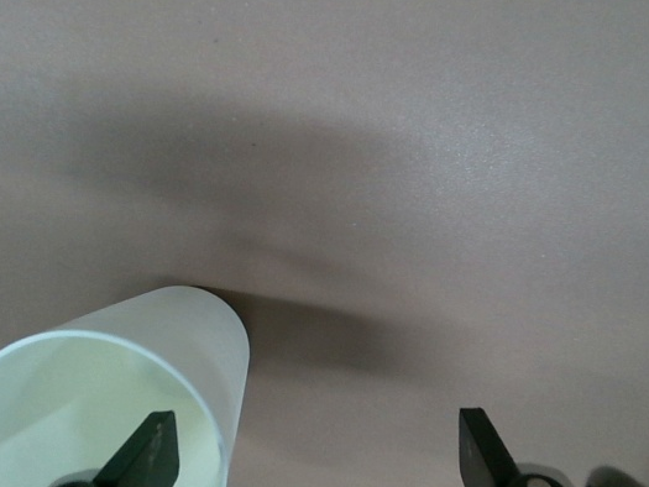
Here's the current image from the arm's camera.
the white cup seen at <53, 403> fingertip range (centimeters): 9.0
